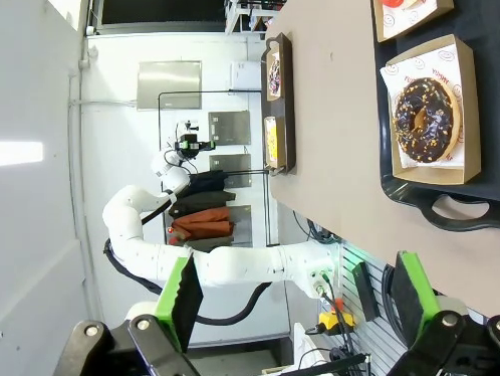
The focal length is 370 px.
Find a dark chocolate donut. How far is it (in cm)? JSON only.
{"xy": [424, 142], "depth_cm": 38.1}
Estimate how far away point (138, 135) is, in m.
4.05
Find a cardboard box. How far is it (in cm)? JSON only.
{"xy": [435, 175], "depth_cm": 37.9}
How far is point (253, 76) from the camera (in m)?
4.40
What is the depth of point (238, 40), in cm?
433.0
